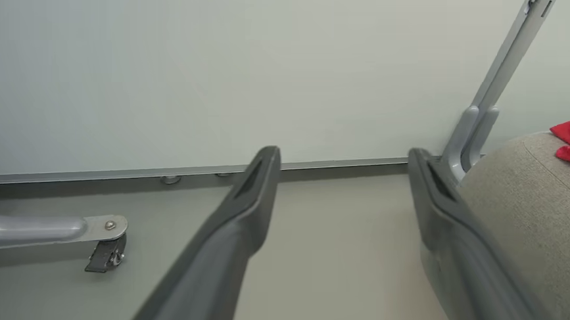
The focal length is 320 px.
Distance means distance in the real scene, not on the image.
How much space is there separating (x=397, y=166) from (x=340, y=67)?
0.413 metres

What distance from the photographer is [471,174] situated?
507 mm

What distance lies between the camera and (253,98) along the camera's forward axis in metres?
0.588

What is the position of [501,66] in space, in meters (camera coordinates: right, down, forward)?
(0.497, -0.215, 0.653)

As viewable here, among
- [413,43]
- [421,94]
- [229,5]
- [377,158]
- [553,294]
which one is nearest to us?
[553,294]

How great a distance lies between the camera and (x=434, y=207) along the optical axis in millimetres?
79

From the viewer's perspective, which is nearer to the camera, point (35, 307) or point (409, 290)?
point (35, 307)

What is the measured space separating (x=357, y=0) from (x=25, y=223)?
2.007 feet

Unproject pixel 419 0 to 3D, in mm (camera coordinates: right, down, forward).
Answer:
(237, -282, 517)

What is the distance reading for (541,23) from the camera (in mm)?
588

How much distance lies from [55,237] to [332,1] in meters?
0.557

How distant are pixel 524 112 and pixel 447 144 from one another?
0.240 metres

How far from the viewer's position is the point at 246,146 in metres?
0.659

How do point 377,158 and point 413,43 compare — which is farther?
point 377,158

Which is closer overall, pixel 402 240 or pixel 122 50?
pixel 122 50

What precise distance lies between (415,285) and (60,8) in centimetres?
72.6

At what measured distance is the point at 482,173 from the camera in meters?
0.479

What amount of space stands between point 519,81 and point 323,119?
502mm

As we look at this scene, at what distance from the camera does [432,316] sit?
563 mm

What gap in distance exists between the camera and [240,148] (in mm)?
661

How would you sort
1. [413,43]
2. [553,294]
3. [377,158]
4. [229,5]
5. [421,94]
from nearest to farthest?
1. [553,294]
2. [229,5]
3. [413,43]
4. [421,94]
5. [377,158]

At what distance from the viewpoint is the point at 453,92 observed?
26.36 inches

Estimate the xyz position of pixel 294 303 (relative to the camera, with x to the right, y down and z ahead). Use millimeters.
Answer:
(20, 246, 565)
